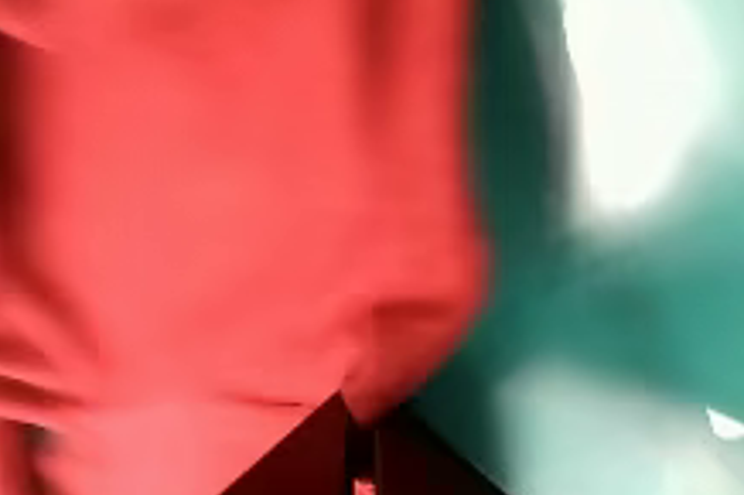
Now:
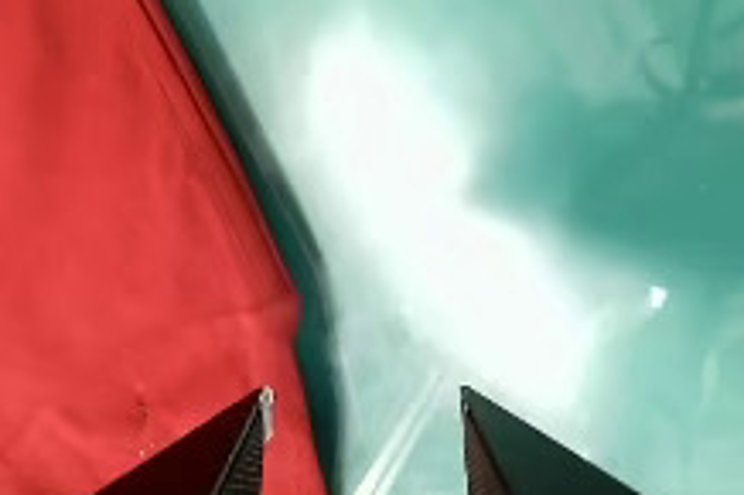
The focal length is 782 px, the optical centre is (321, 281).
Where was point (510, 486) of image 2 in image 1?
on the gripper
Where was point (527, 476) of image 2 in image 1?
on the gripper
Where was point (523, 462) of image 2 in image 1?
on the gripper
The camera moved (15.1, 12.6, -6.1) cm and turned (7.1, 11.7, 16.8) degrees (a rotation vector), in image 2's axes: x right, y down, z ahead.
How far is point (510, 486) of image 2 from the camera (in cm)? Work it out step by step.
Same point in image 1: it moves with the camera, so can't triangulate
Estimated depth ≈ 12.6 cm
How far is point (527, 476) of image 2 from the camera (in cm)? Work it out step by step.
Same point in image 1: it moves with the camera, so can't triangulate
Estimated depth ≈ 12.0 cm
